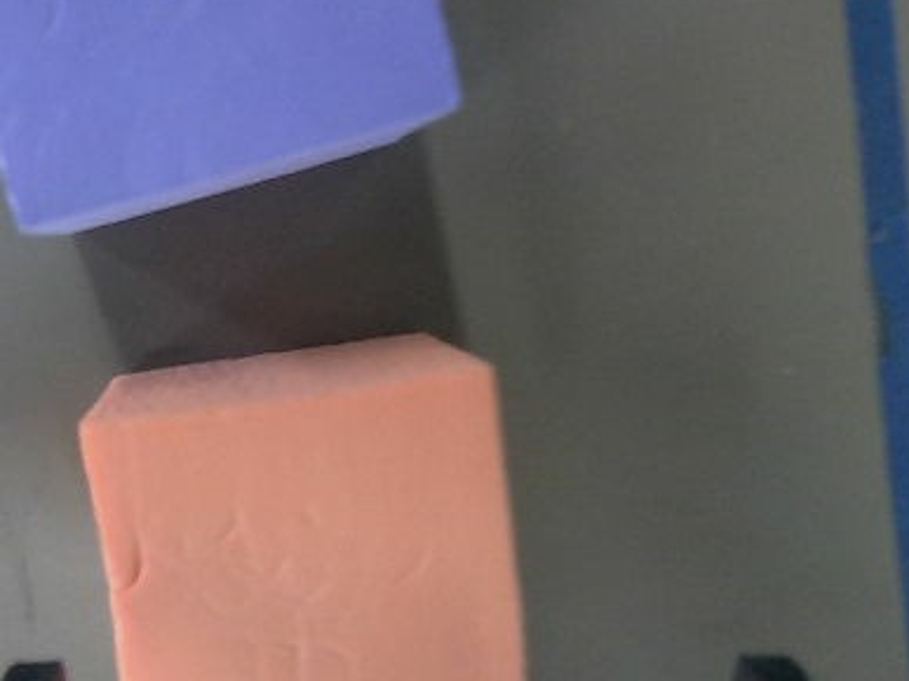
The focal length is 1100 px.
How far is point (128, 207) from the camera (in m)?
0.149
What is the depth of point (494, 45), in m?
0.204
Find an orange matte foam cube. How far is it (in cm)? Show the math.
Position in the image: (304, 506)
Opposite edges: (114, 607), (511, 545)
Span in the image = √((511 - 114)² + (607 - 545)²) = 402 px
Actual span ≈ 5.7 cm
Distance = focal length × actual span / span in the image = 1100 × 5.7 / 402 = 15.6 cm
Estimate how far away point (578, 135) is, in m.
0.208
